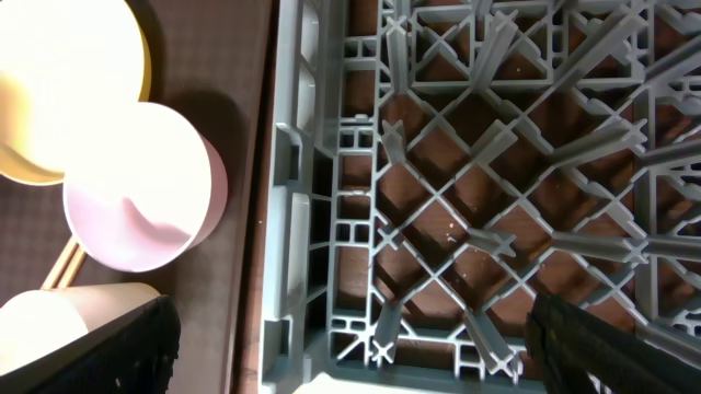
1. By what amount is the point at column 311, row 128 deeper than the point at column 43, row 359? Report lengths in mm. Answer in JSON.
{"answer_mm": 151}
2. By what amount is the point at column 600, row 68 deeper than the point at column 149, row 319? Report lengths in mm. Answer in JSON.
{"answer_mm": 153}
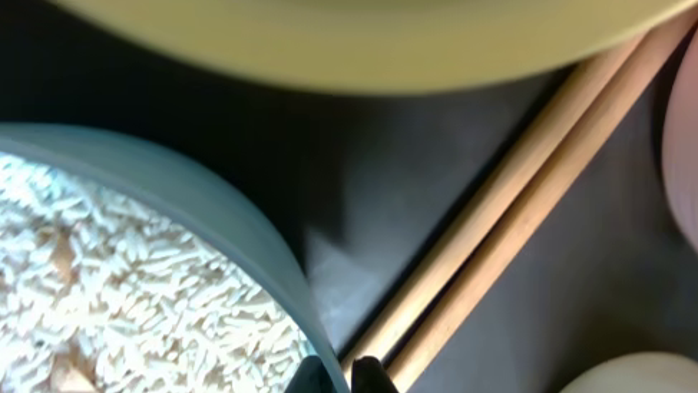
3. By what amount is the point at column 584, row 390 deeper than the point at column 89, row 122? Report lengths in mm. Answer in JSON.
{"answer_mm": 39}
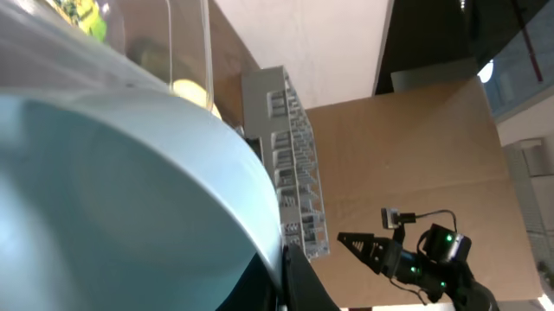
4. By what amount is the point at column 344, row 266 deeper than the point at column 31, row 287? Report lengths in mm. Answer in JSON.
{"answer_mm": 956}
